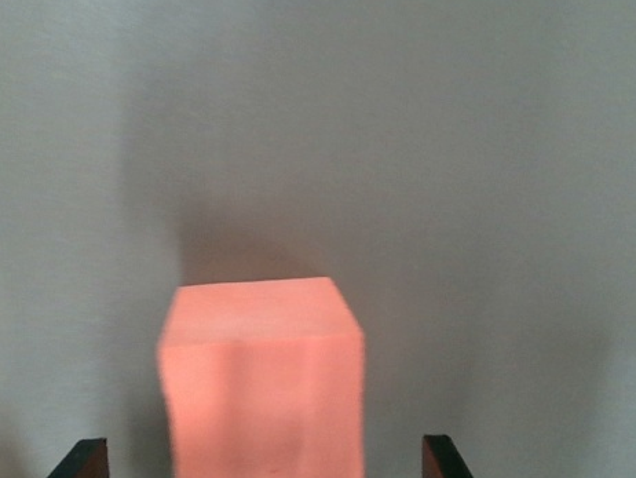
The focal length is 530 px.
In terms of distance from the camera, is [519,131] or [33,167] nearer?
[33,167]

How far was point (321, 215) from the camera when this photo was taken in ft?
0.703

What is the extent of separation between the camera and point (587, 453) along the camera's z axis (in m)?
0.261

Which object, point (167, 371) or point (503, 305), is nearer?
point (167, 371)

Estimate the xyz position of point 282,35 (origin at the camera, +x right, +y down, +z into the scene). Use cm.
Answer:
(-1.3, -7.5, 19.7)

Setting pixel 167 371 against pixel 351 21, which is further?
pixel 351 21

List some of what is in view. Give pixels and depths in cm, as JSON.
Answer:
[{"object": "orange block", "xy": [263, 394], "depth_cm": 16.1}]

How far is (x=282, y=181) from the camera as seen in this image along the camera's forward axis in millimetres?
209

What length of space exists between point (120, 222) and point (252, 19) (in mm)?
90

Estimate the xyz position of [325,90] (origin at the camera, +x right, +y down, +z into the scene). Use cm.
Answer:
(0.3, -5.6, 20.4)

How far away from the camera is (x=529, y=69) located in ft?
0.702

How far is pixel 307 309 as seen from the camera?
0.609 feet

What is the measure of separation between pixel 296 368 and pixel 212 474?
4.4cm

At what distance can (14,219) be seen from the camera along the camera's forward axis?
0.643 ft

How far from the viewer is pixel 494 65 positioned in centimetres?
21.2

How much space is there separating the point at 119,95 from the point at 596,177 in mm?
196

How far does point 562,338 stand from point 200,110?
18.6cm

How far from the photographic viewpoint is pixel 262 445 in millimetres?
164
